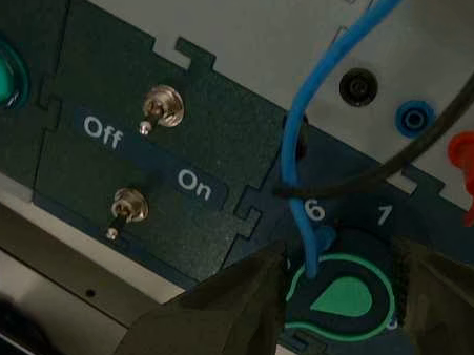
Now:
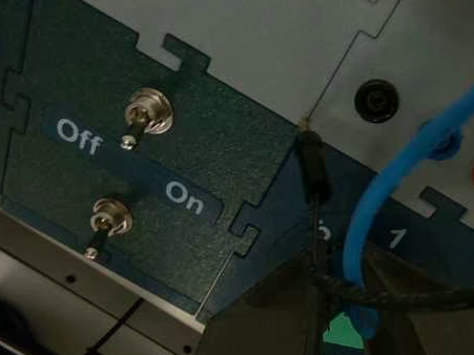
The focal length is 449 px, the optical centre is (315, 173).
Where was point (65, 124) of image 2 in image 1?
[91, 121]
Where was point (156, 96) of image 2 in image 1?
[169, 91]
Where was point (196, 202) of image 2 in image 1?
[204, 188]
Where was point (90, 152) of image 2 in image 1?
[113, 146]
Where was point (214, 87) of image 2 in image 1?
[219, 82]
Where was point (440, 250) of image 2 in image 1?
[424, 224]
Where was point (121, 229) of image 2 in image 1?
[138, 216]
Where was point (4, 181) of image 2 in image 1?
[37, 176]
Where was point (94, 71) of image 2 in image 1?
[116, 73]
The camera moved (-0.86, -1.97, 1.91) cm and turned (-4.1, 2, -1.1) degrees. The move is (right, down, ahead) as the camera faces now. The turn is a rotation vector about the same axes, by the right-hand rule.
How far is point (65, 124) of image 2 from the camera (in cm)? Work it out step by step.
Same point in image 1: (91, 121)
Lens distortion: small
Without the rotation = (91, 121) rotated by (4.1, -2, 1.1) degrees = (70, 82)
Disparity in y = 82 - 124 = -42 px
Pixels from centre = 82 - 173 = -91 px
Depth = (focal length · move down - pixels from centre · move ahead) / disparity = (449 · (-1.97) - (-91) · 1.91) / (-42) = (-884.53 - (-173.81)) / (-42) = -710.72 / (-42) = 16.9 cm
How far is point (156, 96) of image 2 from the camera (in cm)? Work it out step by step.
Same point in image 1: (169, 91)
Lens distortion: small
Without the rotation = (169, 91) rotated by (4.1, -2, 1.1) degrees = (151, 53)
Disparity in y = 53 - 96 = -43 px
Pixels from centre = 53 - 173 = -120 px
Depth = (focal length · move down - pixels from centre · move ahead) / disparity = (449 · (-1.97) - (-120) · 1.91) / (-43) = (-884.53 - (-229.2)) / (-43) = -655.33 / (-43) = 15.2 cm
